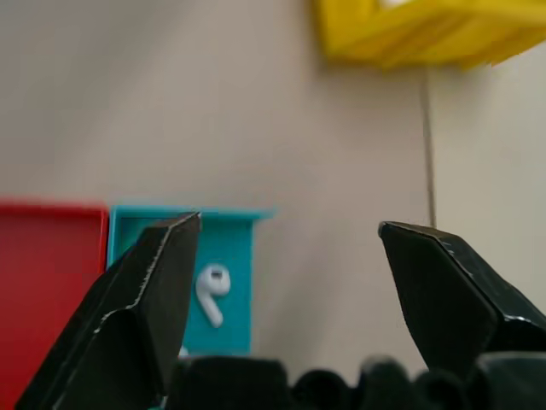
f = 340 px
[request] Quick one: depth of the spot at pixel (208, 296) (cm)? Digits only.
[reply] 15.2
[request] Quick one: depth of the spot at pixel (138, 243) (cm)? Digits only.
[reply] 7.2
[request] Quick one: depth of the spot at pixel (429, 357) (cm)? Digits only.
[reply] 7.4
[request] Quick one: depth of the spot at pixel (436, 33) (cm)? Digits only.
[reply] 19.3
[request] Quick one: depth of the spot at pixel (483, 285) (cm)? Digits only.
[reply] 6.3
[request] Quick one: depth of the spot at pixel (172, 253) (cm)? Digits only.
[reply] 7.4
